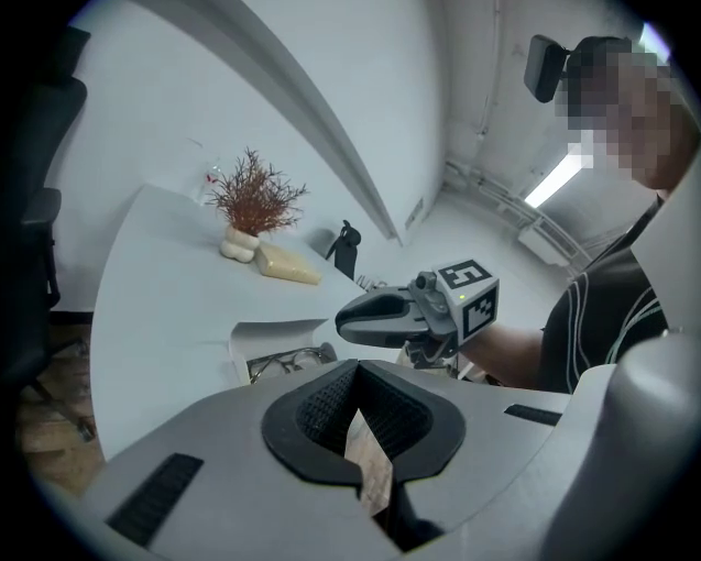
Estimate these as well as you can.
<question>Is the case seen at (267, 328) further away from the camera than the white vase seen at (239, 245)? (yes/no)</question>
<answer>no</answer>
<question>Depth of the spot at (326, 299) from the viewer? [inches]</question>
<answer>21.3 inches</answer>
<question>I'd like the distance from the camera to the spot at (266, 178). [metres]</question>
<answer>0.326 metres</answer>
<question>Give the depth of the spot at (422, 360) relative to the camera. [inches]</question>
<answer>8.6 inches</answer>
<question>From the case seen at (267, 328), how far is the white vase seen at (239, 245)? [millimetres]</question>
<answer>281 millimetres</answer>
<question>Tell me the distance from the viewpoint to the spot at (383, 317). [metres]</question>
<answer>0.188 metres</answer>
